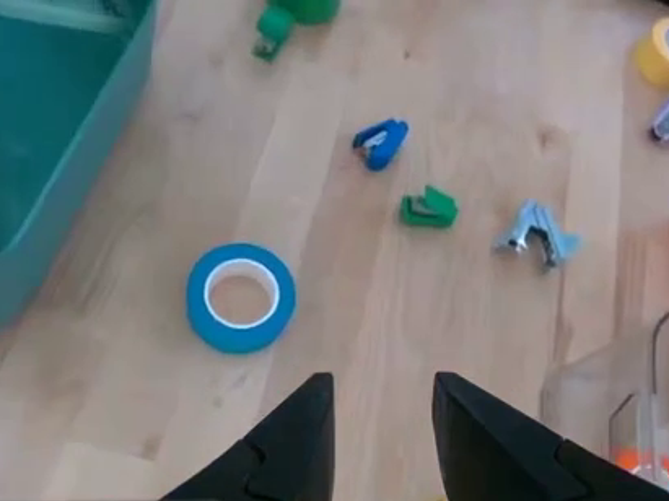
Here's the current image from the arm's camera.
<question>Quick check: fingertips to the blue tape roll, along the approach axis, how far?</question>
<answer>approximately 0.20m</answer>
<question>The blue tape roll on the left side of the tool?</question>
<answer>yes</answer>
